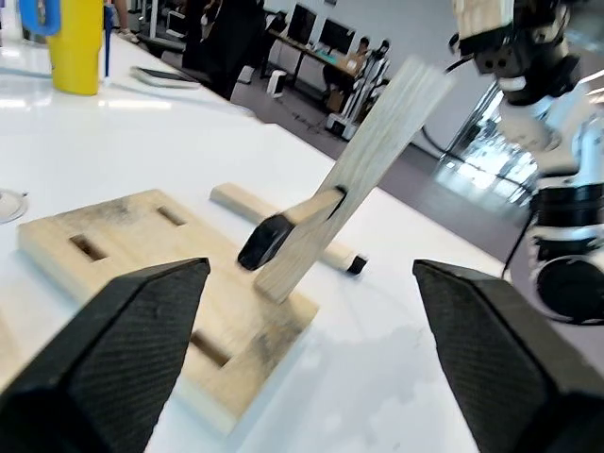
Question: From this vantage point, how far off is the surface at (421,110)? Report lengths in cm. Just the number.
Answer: 19.5

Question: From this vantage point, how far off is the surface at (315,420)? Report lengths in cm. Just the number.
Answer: 23.2

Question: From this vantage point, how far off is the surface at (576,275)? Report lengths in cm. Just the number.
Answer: 30.8

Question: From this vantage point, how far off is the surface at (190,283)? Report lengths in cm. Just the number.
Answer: 8.7

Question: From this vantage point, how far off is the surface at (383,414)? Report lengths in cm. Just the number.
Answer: 25.8

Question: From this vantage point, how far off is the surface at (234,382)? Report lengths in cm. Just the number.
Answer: 20.5

